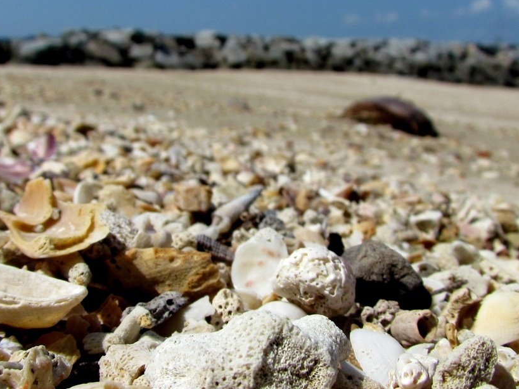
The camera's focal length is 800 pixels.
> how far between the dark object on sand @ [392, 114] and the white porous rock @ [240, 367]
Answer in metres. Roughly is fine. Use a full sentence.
The vector from the dark object on sand @ [392, 114] to the white porous rock @ [240, 367] has a length of 0.48 metres.
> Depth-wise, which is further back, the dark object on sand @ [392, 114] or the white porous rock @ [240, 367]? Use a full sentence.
Depth comparison of the dark object on sand @ [392, 114] and the white porous rock @ [240, 367]: the farther is the dark object on sand.
